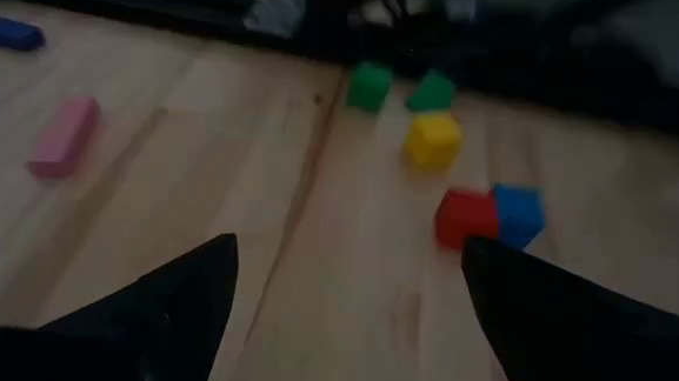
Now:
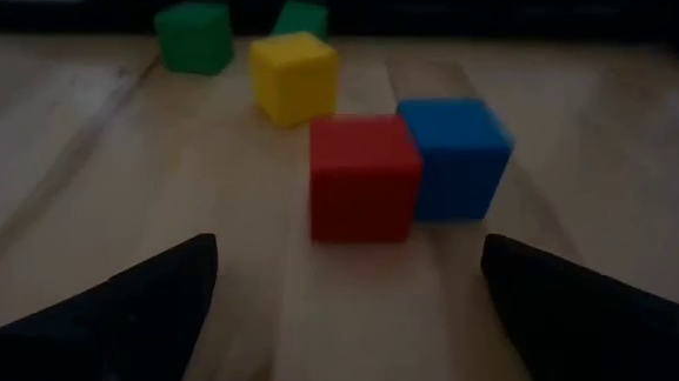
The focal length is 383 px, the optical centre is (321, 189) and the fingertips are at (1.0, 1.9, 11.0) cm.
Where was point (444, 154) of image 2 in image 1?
[511, 221]
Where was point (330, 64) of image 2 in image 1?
[458, 142]
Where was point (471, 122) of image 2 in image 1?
[528, 206]
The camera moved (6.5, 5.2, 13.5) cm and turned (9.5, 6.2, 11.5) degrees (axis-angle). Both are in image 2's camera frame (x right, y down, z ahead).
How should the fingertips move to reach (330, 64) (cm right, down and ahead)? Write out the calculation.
In image 1: (458, 142)
Lens distortion: small
Without the rotation = (458, 142) rotated by (-9.5, -6.2, -11.5) degrees = (406, 185)
Shift in y = 185 - 64 = 121 px
Pixels from centre = 185 - 189 = -4 px
Depth = (focal length × move down - pixels from centre × move ahead) / shift = (383 × 5.2 - (-4) × 13.5) / 121 = (1991.6 - (-54)) / 121 = 2045.6 / 121 = 16.9 cm
Right of the camera = (x - centre x) × depth / focal length = (330 - 321) × 16.9 / 383 = 0.4 cm
Down from the camera = (y - centre y) × depth / focal length = (64 - 189) × 16.9 / 383 = -5.5 cm
From the fingertips = (right, down, depth) - fingertips = (0.4, -5.5, 16.9) - (1.0, 1.9, 11.0) = (-0.6, -7.4, 5.9) cm
Between the fingers? no
